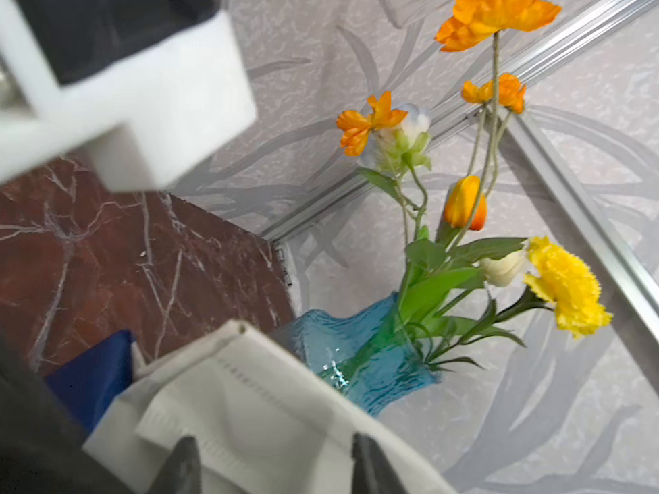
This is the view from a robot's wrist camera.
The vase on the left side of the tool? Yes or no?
No.

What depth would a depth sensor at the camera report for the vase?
Approximately 412 mm.

